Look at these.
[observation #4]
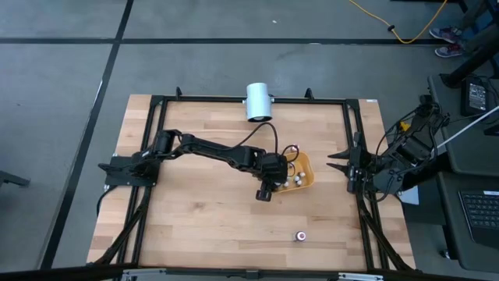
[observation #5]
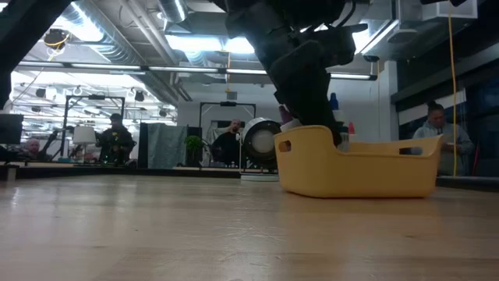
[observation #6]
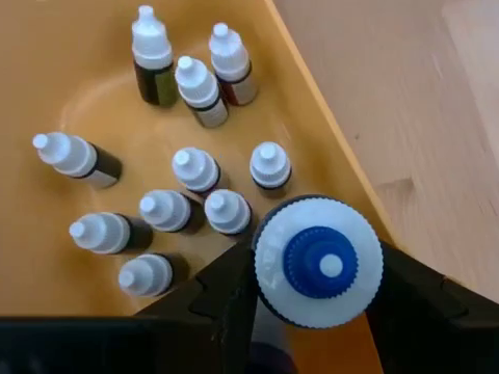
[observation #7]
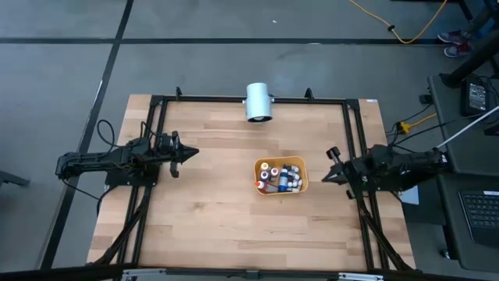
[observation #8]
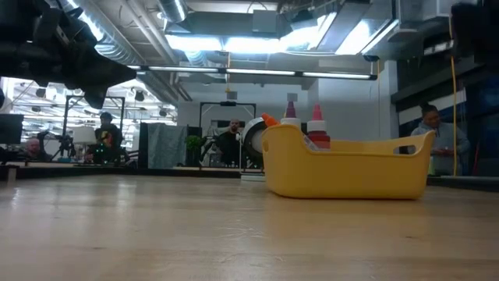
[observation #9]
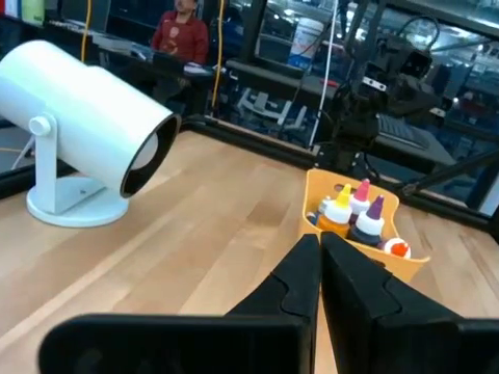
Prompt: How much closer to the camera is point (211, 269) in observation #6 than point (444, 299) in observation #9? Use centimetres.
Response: 33.7 centimeters

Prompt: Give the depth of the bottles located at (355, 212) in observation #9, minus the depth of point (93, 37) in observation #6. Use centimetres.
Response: 20.2 centimeters

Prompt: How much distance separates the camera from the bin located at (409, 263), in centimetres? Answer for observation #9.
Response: About 32.9 centimeters

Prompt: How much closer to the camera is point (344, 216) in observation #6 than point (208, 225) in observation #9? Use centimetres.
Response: 37.0 centimeters

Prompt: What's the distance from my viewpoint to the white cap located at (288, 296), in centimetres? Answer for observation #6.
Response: About 7.2 centimeters

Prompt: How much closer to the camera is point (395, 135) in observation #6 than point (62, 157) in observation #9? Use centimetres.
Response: 17.2 centimeters

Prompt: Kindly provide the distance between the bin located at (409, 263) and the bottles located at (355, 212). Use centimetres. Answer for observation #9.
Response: About 8.2 centimeters

